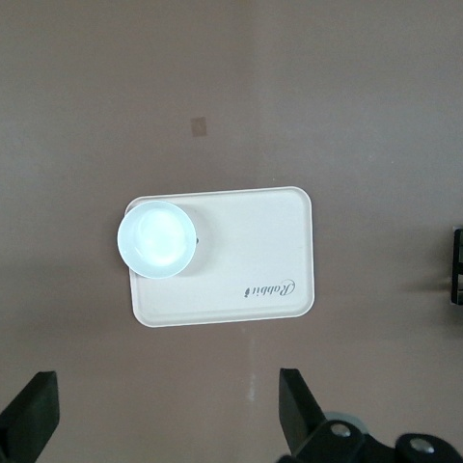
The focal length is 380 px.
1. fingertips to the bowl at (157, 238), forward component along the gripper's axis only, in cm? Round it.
44 cm
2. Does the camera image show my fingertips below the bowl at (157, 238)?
yes
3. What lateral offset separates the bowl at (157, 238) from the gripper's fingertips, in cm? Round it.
5 cm to the left
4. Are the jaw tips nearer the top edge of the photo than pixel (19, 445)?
yes
